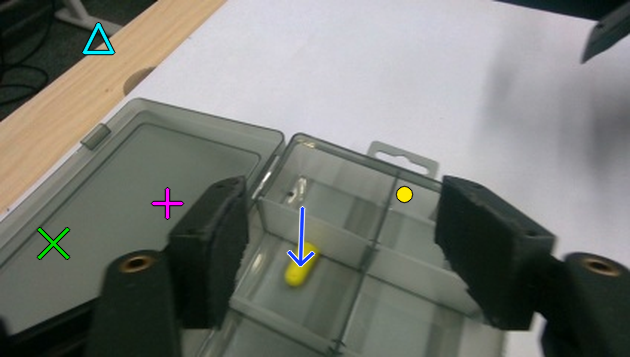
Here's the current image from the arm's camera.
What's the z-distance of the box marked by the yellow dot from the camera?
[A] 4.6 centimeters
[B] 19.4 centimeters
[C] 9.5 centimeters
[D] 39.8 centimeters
B
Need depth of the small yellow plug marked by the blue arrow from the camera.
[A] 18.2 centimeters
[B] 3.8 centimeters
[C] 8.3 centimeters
A
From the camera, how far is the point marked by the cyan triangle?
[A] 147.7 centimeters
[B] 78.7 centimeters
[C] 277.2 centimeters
A
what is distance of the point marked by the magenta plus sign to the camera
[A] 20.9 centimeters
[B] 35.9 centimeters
A
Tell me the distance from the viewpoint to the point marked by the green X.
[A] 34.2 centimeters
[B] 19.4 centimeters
B
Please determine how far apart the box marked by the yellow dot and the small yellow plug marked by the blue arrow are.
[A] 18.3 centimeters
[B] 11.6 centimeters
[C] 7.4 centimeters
C
